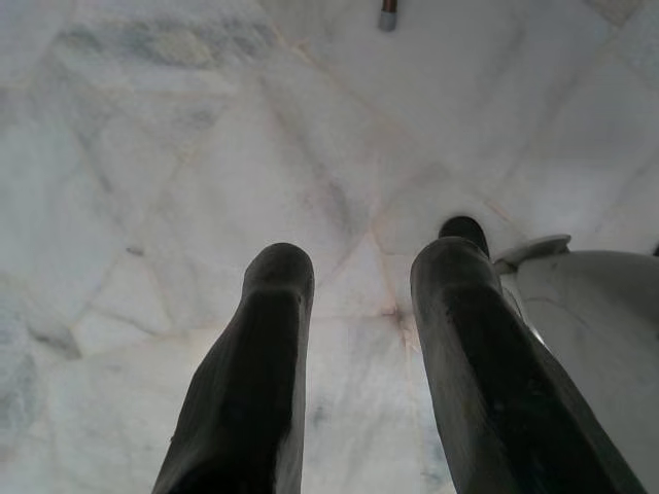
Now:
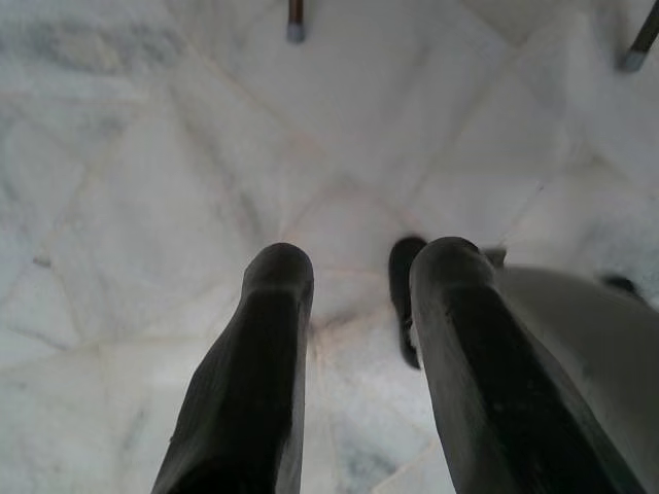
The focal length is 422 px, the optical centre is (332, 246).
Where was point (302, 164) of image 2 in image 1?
[391, 152]
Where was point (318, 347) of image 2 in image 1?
[407, 333]
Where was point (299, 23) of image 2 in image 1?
[392, 11]
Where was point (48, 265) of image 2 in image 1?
[141, 253]
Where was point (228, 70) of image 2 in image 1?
[317, 61]
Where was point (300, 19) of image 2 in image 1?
[394, 7]
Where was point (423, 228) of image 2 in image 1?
[512, 216]
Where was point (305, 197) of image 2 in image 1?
[394, 185]
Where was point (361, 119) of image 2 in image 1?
[452, 107]
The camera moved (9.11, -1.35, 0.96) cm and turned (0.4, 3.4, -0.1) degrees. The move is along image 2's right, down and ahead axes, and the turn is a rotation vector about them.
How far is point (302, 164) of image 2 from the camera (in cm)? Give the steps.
Same point in image 1: (391, 152)
Lens distortion: small
Without the rotation = (391, 152) rotated by (-0.4, -3.4, 0.1) degrees = (366, 156)
Shift in x = 366 - 302 = 64 px
Pixels from centre = 366 - 332 = 34 px
Depth = (focal length * move right - pixels from centre * move ahead) / shift = (422 * 9.11 - 34 * 0.96) / 64 = (3844.42 - 32.64) / 64 = 3811.78 / 64 = 59.6 cm
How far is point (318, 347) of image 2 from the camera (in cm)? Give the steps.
Same point in image 1: (407, 333)
Lens distortion: small
Without the rotation = (407, 333) rotated by (-0.4, -3.4, 0.1) degrees = (381, 335)
Shift in x = 381 - 318 = 63 px
Pixels from centre = 381 - 332 = 49 px
Depth = (focal length * move right - pixels from centre * move ahead) / shift = (422 * 9.11 - 49 * 0.96) / 63 = (3844.42 - 47.04) / 63 = 3797.38 / 63 = 60.3 cm
